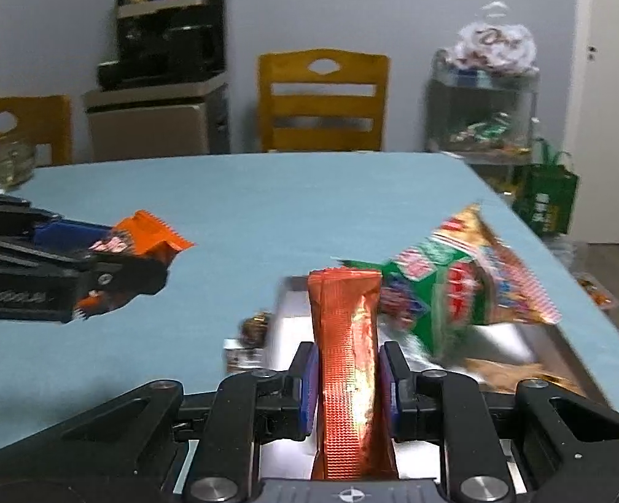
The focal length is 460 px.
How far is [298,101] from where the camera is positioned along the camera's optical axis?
145.3cm

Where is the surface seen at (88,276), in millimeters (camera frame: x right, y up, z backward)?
(-90, -10, -171)

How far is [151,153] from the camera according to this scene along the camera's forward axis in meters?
1.324

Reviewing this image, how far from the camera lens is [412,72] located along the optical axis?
1537mm

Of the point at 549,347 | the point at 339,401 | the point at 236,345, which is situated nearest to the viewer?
the point at 339,401

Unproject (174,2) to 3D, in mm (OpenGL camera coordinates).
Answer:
(-471, 827, -1328)

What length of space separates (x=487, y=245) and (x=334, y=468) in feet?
0.729

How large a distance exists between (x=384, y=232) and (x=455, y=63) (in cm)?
106.6

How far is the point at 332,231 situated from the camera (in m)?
0.513

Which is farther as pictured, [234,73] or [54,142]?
[234,73]

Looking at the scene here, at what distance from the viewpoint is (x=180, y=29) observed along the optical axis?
136.1 centimetres

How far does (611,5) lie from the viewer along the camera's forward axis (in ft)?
4.623

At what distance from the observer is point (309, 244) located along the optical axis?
489mm

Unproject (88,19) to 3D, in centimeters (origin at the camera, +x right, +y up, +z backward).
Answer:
(-89.1, 90.0, -148.9)

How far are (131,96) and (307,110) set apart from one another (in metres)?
0.572

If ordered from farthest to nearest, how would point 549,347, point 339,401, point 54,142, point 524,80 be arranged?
point 524,80, point 54,142, point 549,347, point 339,401

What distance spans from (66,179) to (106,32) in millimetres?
1107

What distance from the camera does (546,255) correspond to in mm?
448

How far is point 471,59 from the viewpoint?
1.292 metres

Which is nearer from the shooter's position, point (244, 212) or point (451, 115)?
point (244, 212)

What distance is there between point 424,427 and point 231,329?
28.4 cm

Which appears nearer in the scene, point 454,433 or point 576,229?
point 454,433

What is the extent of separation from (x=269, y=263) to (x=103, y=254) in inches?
10.68
